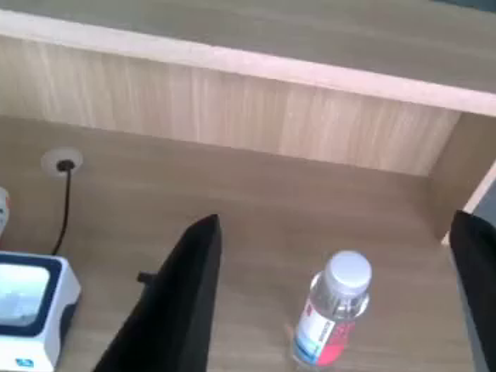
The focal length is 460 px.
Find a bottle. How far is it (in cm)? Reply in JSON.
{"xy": [337, 300], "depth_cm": 39.1}
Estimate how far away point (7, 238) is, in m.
0.587
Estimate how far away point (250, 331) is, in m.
0.567
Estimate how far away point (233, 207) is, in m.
0.680
